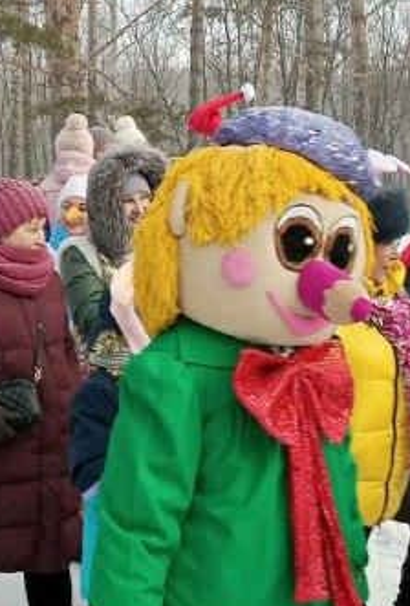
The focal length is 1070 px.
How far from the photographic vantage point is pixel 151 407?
208 centimetres

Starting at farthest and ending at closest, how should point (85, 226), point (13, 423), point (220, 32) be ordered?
point (220, 32)
point (85, 226)
point (13, 423)

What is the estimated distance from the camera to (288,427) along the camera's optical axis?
2.11 metres

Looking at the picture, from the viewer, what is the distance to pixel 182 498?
2058 millimetres

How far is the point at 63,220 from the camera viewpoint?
5.55 meters

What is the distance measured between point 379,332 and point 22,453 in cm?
133

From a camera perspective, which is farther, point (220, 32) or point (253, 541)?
point (220, 32)

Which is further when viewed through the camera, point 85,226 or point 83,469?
point 85,226

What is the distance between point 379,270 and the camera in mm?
3663

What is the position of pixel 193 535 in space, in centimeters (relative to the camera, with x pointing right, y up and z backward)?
(-2, -46, -211)

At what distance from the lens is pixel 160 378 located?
2.09 m

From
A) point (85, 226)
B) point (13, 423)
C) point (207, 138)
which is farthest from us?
point (85, 226)

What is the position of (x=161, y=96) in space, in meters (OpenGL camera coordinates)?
(-0.60, 2.91, -15.23)

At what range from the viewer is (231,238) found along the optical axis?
210cm

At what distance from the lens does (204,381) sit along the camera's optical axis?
2.13m

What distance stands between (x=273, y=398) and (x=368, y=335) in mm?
1319

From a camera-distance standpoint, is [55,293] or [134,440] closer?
[134,440]

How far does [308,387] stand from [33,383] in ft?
6.11

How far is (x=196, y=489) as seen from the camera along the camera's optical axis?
2.13m

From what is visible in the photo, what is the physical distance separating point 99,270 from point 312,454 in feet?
7.25

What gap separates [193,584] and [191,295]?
575mm

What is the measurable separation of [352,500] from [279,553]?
0.27 meters

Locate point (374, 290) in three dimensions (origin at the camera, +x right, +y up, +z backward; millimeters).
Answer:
(530, 39, -3335)
